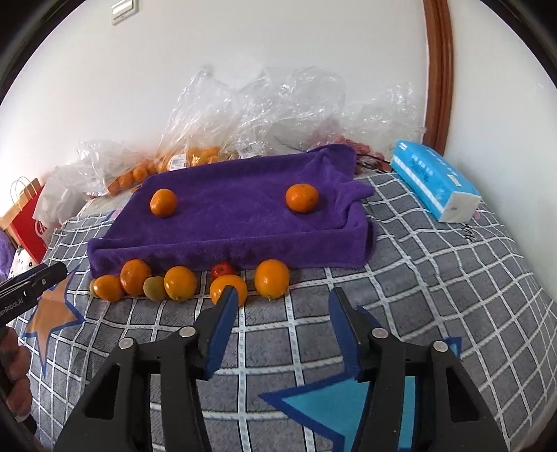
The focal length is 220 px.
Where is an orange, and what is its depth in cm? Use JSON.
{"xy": [271, 273], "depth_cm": 18.1}
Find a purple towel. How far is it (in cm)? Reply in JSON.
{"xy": [233, 215], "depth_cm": 27.7}
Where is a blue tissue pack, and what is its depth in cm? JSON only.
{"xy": [445, 192], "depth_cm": 21.4}
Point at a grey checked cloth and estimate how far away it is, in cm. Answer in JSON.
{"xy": [434, 280], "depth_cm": 17.5}
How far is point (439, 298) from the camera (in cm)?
15.8
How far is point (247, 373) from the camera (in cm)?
13.5
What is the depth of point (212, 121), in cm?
38.6
